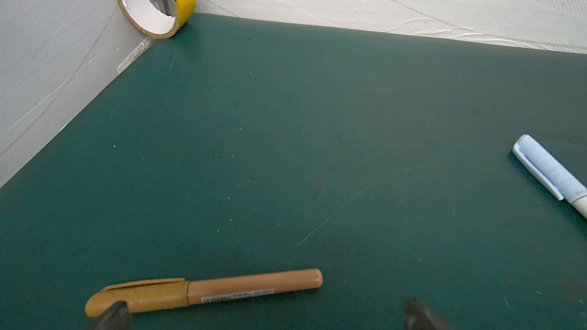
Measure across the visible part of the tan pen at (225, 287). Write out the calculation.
True size: about 13.8 cm
Edge pixels: (87, 302), (322, 277)
Size in pixels = sqrt((322 - 87)^2 + (302 - 277)^2) = 236 px
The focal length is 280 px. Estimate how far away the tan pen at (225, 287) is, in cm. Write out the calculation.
Depth = focal length * true size / size in pixels = 280 * 13.8 / 236 = 16.4 cm
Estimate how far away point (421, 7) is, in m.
0.363
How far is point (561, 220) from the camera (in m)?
0.196
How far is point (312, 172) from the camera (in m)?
0.231
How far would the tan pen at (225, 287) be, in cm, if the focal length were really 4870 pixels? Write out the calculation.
Depth = focal length * true size / size in pixels = 4870 * 13.8 / 236 = 284.8 cm
